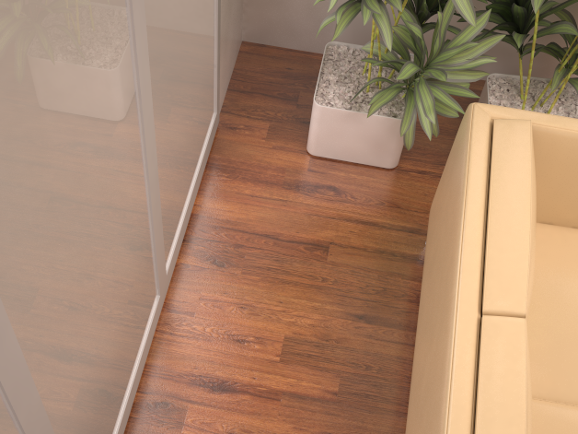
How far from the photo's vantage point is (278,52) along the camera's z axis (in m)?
4.25

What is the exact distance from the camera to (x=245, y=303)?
3280mm

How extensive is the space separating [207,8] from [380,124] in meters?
0.91

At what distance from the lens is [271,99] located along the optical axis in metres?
4.03

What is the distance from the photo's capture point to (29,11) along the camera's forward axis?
1.48 m

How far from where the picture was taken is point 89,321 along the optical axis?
219cm

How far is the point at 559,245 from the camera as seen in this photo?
10.1 ft

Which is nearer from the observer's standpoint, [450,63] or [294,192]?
[450,63]

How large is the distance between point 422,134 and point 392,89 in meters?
0.53

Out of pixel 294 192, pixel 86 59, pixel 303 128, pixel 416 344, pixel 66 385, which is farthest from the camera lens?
pixel 303 128

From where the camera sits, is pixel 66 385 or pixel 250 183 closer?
pixel 66 385

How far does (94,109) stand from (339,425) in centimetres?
159

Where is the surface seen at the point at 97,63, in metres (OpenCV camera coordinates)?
(-0.44, -0.35, 1.92)

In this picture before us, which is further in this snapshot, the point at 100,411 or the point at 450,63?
the point at 450,63

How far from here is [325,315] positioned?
129 inches

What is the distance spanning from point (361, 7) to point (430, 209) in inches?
33.4

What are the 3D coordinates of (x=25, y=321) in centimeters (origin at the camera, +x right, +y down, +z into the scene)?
(-56, 22, 168)

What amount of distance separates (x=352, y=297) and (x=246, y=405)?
664 millimetres

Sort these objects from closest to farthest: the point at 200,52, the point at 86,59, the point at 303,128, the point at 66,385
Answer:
the point at 86,59, the point at 66,385, the point at 200,52, the point at 303,128

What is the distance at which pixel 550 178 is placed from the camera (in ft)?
9.88

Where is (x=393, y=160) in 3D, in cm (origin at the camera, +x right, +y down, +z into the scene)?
(47, -25, 376)

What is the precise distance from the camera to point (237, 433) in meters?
2.91

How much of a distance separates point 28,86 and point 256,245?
201cm
